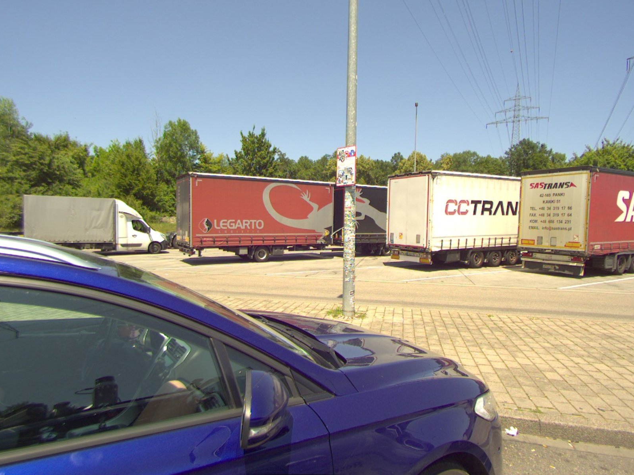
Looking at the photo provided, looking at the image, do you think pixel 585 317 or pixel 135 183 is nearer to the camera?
pixel 585 317

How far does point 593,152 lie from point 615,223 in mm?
30025

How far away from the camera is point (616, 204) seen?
16094mm

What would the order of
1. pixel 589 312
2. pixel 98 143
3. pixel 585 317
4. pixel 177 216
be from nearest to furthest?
pixel 585 317 < pixel 589 312 < pixel 177 216 < pixel 98 143

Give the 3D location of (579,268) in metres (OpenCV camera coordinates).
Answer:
(11.13, 1.28, 17.13)

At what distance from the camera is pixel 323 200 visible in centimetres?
2089

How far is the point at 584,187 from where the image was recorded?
14584mm

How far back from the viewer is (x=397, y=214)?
1753 centimetres

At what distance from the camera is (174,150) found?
40.5 metres

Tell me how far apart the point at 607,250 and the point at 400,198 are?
8271 mm

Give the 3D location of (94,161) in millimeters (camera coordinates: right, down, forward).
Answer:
(-25052, -8262, 42814)

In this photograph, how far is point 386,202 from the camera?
17910 mm

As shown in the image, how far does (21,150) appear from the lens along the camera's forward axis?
35.8m

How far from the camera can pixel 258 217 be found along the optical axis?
18.8 m

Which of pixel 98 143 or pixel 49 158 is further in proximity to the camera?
pixel 98 143

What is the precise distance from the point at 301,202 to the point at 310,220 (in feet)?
3.45

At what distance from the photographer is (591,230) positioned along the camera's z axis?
1507 centimetres

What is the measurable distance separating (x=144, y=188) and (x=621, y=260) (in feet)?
115

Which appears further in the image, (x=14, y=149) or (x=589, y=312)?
(x=14, y=149)

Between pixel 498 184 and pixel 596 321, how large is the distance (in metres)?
13.1

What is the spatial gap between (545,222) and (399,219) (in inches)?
219

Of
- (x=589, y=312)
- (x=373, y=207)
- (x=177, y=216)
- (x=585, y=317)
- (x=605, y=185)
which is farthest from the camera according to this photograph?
(x=373, y=207)

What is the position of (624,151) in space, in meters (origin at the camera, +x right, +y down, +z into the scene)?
(29.22, -7.88, 38.70)
